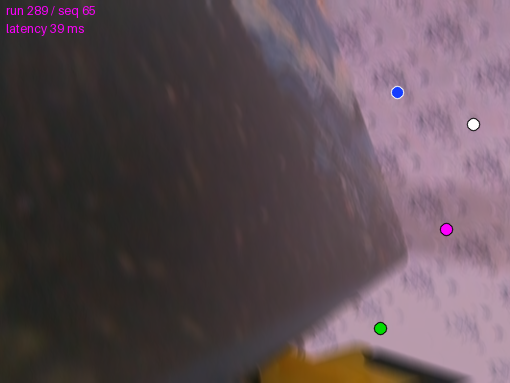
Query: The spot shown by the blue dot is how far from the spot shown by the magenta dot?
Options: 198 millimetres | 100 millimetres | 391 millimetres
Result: 198 millimetres
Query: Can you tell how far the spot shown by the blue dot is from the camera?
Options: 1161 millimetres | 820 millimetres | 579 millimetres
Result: 579 millimetres
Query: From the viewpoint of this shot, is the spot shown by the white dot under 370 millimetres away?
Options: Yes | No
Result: No
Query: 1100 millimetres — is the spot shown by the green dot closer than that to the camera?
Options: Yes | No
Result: Yes
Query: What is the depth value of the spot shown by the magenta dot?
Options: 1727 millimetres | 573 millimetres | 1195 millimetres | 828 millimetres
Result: 573 millimetres
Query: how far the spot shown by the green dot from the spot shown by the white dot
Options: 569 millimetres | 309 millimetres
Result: 309 millimetres
